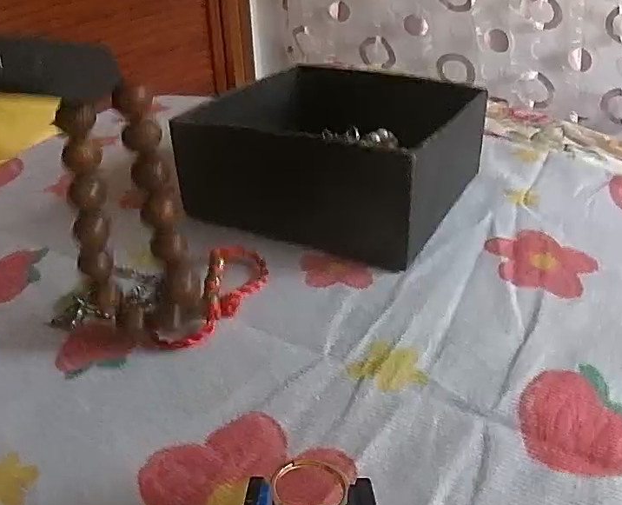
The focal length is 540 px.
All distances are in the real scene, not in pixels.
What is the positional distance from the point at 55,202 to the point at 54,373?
0.175 m

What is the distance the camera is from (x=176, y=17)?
3.936ft

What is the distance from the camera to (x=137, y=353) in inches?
7.77

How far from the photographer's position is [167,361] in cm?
19.3

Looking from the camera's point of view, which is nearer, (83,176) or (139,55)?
(83,176)

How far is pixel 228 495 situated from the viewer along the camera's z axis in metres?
0.143

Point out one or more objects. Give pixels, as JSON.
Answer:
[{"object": "red cord bracelet", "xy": [230, 291]}, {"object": "gold ring", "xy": [308, 495]}]

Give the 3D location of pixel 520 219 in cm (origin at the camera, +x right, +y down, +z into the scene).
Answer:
(11.2, -2.1, 27.5)

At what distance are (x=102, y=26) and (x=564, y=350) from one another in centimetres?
111.4

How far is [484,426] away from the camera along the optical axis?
0.525 ft

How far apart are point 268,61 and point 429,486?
8.002 feet

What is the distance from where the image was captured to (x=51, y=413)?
0.172m

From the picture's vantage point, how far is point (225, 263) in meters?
0.245

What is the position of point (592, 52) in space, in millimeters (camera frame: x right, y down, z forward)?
(1024, -798, 1712)

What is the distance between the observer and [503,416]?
0.163m

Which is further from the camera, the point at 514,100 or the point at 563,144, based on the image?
the point at 514,100

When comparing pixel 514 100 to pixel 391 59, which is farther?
pixel 391 59

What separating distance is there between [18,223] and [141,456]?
221mm
